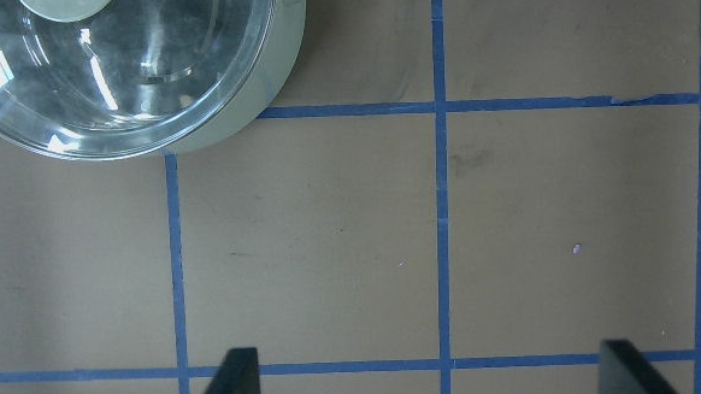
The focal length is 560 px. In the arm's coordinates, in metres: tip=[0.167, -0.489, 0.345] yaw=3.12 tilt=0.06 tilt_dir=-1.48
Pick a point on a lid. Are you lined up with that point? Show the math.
Lid: at (119, 82)
Going straight down, the gripper lands at: (401, 203)
Error right in the image ~ -0.204 m
Error up in the image ~ 0.103 m
Image right, in the arm's axes = (cos(yaw), sin(yaw)) = (cos(3.12), sin(3.12)) = (-1.000, 0.022)
Image up, in the arm's axes = (-sin(yaw), cos(yaw)) = (-0.022, -1.000)
Move = error right * image right + error up * image up = -0.204 * (-1.000, 0.022) + 0.103 * (-0.022, -1.000) = (0.202, -0.107) m
Goal = tip + move = (0.167, -0.489) + (0.202, -0.107) = (0.369, -0.596) m
Distance to move = sqrt(0.202**2 + (-0.107)**2) = 0.229 m
Lined up (within 0.02 m)? 0.229 >= 0.02, so no
